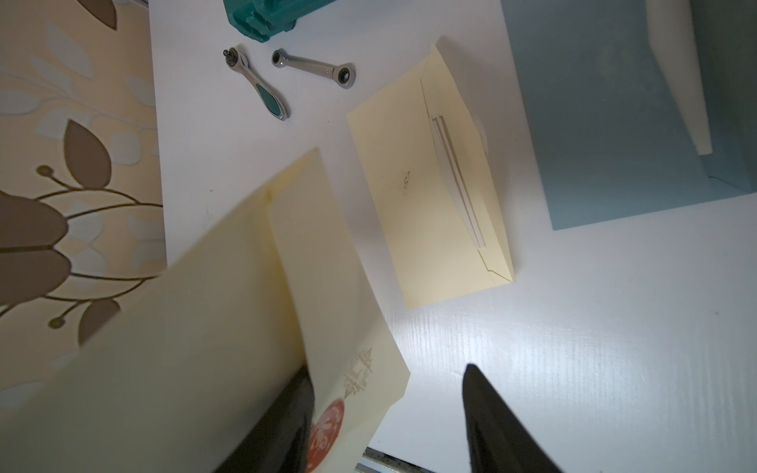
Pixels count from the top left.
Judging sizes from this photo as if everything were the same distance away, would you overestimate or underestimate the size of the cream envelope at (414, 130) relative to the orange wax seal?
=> Underestimate.
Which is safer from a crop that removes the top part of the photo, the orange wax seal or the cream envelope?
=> The orange wax seal.
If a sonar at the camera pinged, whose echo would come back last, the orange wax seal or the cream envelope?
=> The cream envelope.
